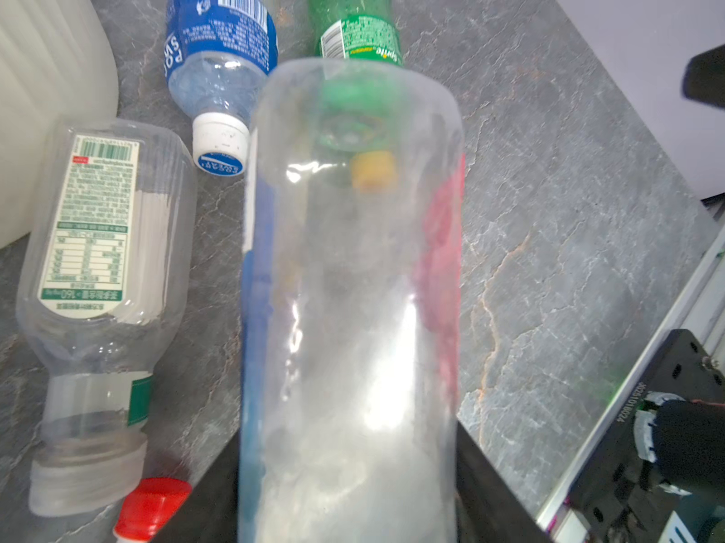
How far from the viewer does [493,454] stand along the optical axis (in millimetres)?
229

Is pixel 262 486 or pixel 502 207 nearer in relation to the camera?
pixel 262 486

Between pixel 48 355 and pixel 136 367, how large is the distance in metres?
0.031

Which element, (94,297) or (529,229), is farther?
(529,229)

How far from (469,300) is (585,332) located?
0.115m

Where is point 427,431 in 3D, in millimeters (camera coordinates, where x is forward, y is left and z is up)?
(74, -15, -36)

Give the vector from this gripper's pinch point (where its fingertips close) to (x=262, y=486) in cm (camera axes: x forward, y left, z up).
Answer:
(-2.9, 1.5, 0.6)

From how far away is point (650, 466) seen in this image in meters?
0.251

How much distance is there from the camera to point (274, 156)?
2.74 inches

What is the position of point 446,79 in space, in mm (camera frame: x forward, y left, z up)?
(283, -76, 164)

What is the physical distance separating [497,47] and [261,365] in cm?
37.1

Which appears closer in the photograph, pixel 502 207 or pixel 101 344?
pixel 101 344

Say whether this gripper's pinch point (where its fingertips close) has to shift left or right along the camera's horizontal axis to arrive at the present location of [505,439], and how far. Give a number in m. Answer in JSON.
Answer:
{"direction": "right", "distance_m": 0.111}

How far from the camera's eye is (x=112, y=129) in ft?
0.442

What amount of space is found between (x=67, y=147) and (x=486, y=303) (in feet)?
0.891

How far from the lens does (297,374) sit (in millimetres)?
66

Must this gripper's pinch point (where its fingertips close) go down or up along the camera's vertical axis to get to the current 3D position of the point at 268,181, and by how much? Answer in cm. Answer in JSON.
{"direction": "up", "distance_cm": 6.9}

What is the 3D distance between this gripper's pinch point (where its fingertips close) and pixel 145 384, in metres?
0.109

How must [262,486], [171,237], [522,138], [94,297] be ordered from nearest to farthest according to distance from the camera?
[262,486], [94,297], [171,237], [522,138]

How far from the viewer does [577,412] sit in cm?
25.8

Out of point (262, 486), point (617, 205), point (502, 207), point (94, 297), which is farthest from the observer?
point (617, 205)

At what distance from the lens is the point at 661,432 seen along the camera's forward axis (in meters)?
0.248

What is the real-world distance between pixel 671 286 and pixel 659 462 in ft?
0.537

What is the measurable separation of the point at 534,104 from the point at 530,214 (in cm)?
11.3

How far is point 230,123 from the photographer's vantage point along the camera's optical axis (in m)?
0.166

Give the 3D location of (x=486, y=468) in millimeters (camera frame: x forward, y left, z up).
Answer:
(75, -29, -44)

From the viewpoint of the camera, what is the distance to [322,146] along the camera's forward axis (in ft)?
0.230
